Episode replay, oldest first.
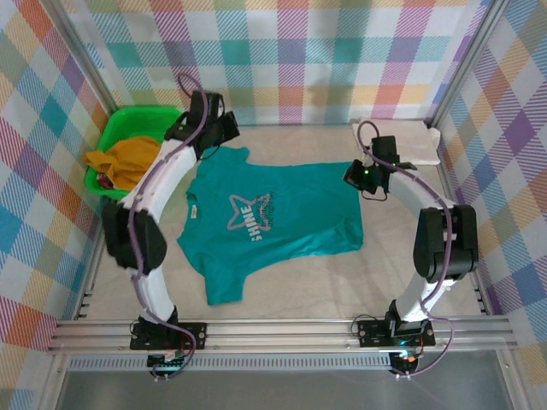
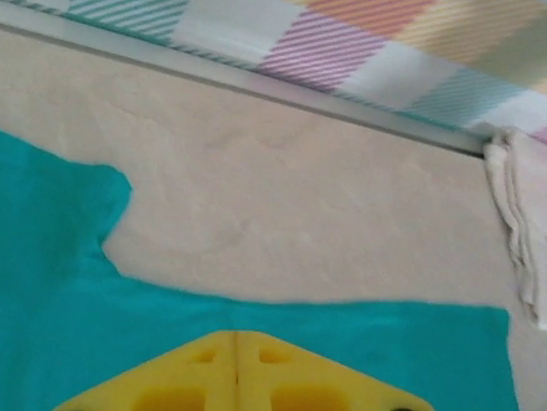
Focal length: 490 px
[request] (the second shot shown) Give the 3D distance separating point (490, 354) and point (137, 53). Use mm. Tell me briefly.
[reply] Roughly 422 millimetres.
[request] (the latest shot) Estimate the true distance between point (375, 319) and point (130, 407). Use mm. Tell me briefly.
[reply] About 380 millimetres, straight-line.
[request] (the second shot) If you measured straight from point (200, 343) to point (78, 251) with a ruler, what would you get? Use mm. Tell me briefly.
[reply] Close to 266 millimetres.
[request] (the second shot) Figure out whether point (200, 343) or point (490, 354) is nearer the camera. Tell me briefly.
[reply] Point (200, 343), by the look of it.
